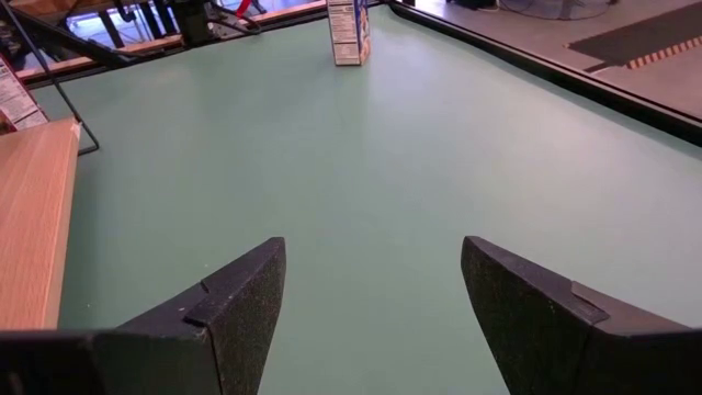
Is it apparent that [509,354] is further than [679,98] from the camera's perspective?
No

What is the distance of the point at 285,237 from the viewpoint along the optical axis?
0.303 metres

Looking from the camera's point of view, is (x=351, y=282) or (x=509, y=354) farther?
(x=351, y=282)

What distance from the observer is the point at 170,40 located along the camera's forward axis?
67.6cm

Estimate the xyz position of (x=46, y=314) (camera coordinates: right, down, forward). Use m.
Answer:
(-0.181, 0.071, 0.215)

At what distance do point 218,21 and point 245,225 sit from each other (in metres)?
0.527

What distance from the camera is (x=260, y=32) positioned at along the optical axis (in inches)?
27.51

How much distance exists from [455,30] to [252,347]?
0.614 m

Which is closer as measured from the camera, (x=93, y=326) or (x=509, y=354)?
(x=509, y=354)

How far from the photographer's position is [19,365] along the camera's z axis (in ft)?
0.118

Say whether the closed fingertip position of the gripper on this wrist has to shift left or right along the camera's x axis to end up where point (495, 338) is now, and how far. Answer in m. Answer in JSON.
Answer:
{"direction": "right", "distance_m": 0.027}

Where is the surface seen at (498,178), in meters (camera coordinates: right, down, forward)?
(0.136, -0.016, 0.330)

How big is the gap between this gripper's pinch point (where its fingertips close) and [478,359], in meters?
0.149

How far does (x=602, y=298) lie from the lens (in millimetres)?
74

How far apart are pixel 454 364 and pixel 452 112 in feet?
0.951

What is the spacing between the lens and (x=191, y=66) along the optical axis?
2.005ft

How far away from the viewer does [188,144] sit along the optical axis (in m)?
0.429

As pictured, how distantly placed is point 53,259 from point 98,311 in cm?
5.1

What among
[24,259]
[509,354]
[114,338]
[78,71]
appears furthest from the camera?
[78,71]

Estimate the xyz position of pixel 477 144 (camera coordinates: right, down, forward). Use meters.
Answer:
(0.132, -0.053, 0.372)

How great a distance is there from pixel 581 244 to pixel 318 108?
32.2 cm

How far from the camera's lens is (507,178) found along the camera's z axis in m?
0.329

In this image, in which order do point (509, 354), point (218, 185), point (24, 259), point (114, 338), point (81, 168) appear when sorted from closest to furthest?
1. point (114, 338)
2. point (509, 354)
3. point (24, 259)
4. point (218, 185)
5. point (81, 168)

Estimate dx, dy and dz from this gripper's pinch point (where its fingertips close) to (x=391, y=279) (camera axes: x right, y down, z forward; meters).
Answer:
(0.020, 0.042, 0.154)

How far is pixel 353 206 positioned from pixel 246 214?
9.8 centimetres

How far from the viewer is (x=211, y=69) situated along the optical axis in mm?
590

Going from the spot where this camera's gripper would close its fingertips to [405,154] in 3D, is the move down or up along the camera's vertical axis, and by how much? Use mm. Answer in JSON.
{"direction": "up", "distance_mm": 61}
